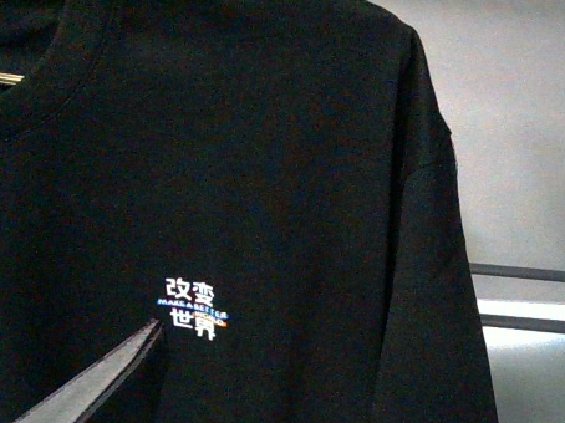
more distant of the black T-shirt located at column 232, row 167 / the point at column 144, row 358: black T-shirt located at column 232, row 167
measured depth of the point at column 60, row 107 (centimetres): 25
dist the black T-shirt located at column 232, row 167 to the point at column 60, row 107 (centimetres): 9
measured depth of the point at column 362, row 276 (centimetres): 28
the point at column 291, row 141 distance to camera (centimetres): 25
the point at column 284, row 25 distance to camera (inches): 10
